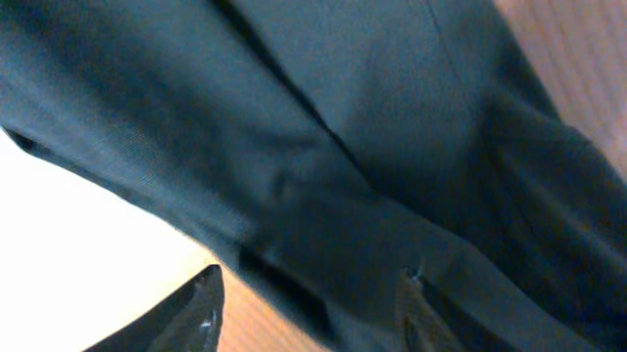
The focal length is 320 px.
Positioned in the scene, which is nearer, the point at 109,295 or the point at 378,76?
the point at 378,76

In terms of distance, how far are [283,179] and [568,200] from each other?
4.66 inches

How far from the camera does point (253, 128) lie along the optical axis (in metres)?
0.118

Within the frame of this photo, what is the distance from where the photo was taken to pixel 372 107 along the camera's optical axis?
12.1 cm

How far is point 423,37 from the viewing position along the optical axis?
0.115 meters

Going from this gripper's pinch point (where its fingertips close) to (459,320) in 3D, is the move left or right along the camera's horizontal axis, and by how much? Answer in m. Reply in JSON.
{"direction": "right", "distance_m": 0.030}

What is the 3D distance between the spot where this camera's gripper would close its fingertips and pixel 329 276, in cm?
3.8

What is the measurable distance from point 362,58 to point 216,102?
0.055 metres

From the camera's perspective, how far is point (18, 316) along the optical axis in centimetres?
14.4

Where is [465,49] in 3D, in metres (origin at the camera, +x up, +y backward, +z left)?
(0.047, -0.119, -0.058)

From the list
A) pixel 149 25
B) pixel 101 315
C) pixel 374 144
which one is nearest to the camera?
pixel 149 25

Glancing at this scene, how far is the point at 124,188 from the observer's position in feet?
0.399

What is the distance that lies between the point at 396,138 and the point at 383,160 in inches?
0.40

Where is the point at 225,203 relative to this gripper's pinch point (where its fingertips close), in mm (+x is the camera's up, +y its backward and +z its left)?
(24, -25, 32)

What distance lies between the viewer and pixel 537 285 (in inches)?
5.74

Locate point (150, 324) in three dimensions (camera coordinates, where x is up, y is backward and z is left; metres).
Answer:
(-0.029, -0.060, 0.031)

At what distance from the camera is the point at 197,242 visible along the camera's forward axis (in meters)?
0.140

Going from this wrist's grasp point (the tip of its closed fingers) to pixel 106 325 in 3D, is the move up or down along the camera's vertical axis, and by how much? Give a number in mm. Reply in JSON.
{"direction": "down", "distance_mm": 37}

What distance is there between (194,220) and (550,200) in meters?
0.145

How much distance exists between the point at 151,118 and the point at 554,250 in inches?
6.80

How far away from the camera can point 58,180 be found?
126 millimetres

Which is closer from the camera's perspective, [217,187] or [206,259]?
[217,187]

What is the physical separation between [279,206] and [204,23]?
2.78 inches

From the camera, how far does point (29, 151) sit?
0.398 ft

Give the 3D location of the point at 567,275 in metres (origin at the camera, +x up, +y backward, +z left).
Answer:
(-0.046, -0.142, -0.116)

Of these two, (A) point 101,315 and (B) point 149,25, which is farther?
(A) point 101,315

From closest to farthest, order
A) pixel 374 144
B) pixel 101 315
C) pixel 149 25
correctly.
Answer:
1. pixel 149 25
2. pixel 374 144
3. pixel 101 315
